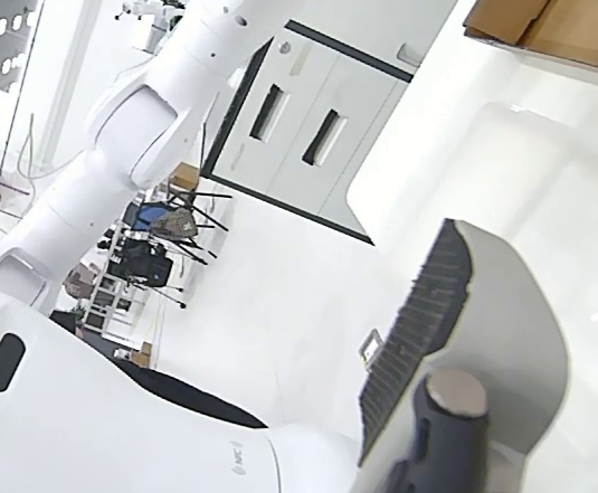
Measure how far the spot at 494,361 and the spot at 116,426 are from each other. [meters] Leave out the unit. 0.41
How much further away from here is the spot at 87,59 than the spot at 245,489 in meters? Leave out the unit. 5.45
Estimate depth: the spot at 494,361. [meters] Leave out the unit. 0.09
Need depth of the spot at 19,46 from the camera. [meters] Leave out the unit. 5.73
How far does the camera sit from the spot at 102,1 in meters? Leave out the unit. 5.80
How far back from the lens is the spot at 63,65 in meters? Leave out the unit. 5.86
